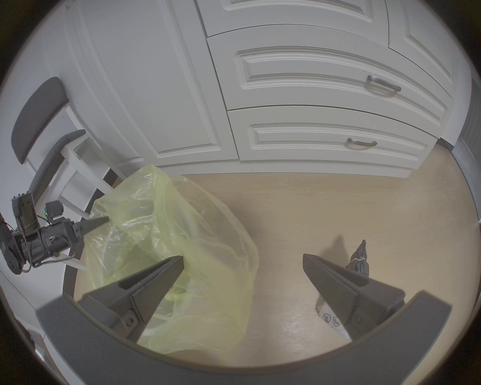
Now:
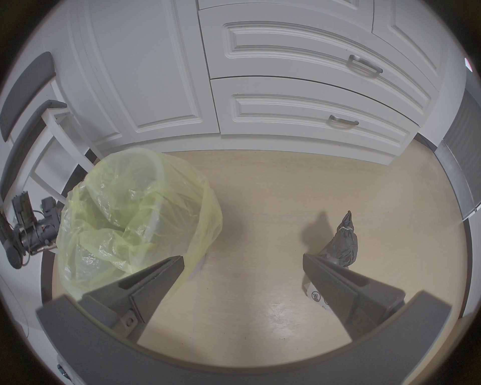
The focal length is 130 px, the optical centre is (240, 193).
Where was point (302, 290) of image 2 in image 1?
[315, 311]
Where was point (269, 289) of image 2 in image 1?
[285, 310]
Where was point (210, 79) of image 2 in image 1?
[227, 110]
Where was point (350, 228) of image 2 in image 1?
[363, 258]
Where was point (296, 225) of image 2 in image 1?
[313, 250]
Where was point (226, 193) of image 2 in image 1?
[247, 219]
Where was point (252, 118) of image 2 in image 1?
[270, 145]
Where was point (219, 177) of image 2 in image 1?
[239, 202]
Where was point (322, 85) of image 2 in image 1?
[339, 109]
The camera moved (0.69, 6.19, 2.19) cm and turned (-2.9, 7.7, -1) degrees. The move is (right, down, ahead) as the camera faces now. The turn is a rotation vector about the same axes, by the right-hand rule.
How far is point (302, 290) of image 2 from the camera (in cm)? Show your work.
Match in image 1: (315, 311)
Lens distortion: too large to triangulate
Depth by eye ~ 24.3 cm
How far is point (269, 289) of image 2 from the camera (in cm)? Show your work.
Match in image 1: (285, 310)
Lens distortion: too large to triangulate
Depth by eye ~ 25.3 cm
